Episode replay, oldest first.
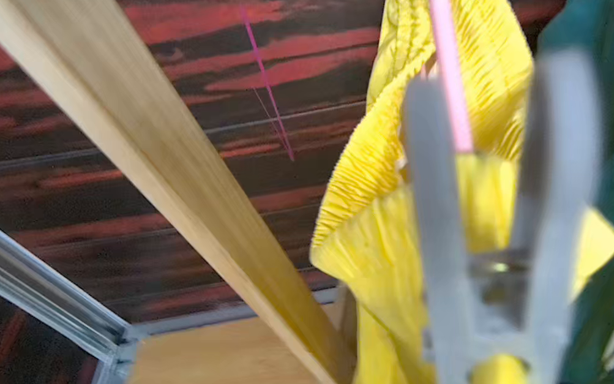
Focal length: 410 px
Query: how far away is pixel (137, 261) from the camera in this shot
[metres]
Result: 0.59
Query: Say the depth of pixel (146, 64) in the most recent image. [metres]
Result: 0.23
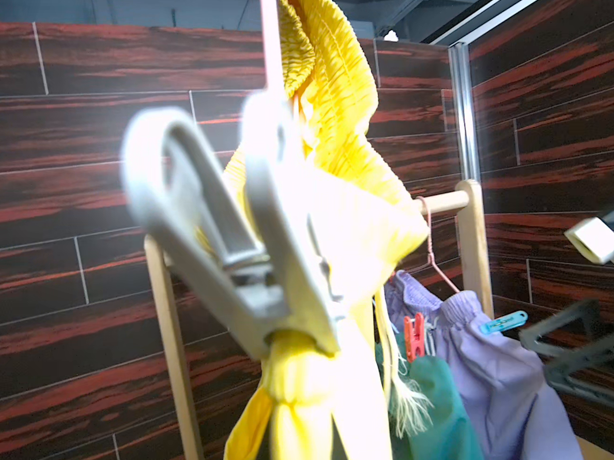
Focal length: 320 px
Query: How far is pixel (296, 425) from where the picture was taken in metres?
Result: 0.07
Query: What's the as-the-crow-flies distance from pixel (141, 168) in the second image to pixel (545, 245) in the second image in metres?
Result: 0.93
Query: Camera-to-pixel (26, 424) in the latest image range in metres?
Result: 0.50
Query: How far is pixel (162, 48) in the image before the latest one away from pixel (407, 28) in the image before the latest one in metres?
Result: 0.23
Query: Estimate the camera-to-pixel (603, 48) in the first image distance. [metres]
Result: 0.20
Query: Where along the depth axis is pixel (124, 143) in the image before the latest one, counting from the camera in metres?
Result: 0.22
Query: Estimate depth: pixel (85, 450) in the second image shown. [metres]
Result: 0.53
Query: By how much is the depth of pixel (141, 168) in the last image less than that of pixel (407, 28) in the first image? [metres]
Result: 0.16
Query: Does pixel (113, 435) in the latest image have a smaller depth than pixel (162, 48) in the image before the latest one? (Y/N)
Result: N.
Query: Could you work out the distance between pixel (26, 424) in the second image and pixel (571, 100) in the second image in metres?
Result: 1.16
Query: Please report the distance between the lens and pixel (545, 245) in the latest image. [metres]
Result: 0.78
